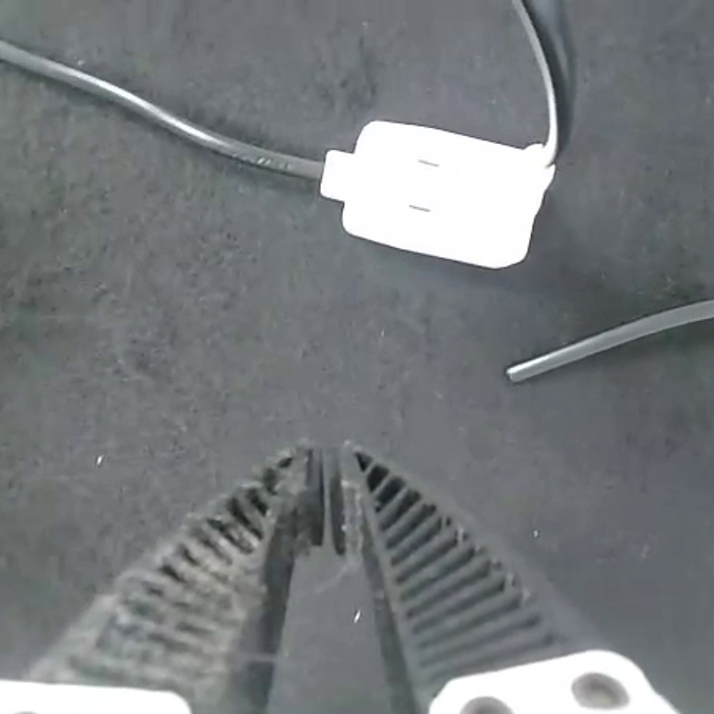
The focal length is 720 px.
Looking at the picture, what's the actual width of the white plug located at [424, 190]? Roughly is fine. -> 3cm.
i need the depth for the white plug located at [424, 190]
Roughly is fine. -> 19cm.
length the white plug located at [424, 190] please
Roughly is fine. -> 6cm.
